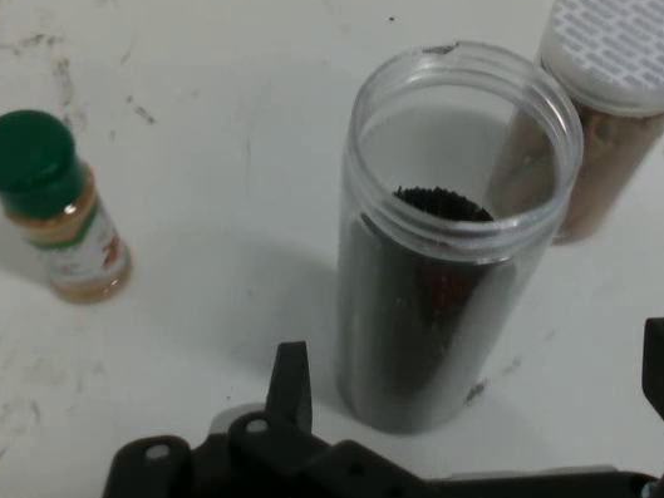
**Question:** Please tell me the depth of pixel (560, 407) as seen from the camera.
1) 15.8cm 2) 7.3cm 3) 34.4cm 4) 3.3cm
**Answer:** 3

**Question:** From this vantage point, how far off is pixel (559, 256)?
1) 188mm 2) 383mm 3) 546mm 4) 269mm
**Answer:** 2

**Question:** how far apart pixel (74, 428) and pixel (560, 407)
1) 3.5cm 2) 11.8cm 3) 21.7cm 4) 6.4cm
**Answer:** 3

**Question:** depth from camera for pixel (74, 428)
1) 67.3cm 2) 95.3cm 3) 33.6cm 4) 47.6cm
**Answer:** 3

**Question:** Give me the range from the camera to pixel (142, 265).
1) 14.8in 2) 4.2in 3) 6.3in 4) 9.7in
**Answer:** 1

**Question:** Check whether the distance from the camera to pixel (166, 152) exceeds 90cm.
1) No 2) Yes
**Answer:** 1

